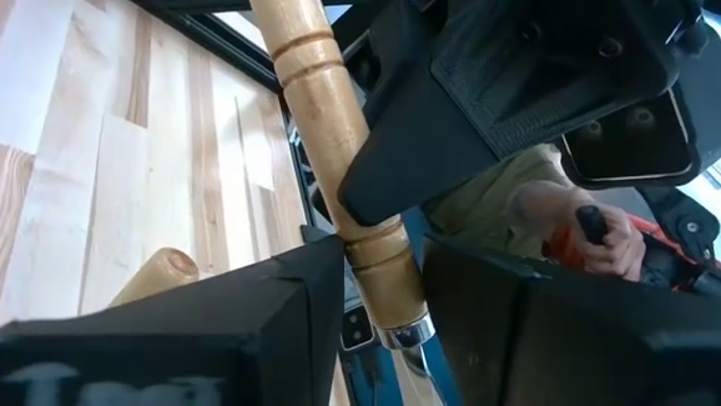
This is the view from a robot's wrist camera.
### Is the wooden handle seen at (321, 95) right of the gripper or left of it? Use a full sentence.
Compared with the jaws, the wooden handle seen at (321, 95) is off to the left.

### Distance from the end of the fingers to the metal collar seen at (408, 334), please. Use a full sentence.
The distance separating the metal collar seen at (408, 334) from the fingertips is 2.1 centimeters.

